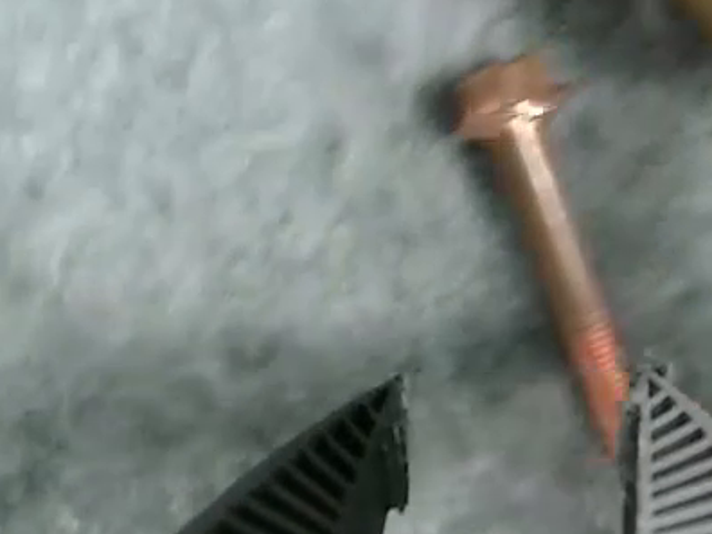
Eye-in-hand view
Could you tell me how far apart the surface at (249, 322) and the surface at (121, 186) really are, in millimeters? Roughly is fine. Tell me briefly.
It's about 34 millimeters.
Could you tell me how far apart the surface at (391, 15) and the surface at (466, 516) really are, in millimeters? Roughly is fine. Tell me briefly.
It's about 94 millimeters.
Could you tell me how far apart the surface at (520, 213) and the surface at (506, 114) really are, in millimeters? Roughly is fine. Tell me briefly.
It's about 18 millimeters.
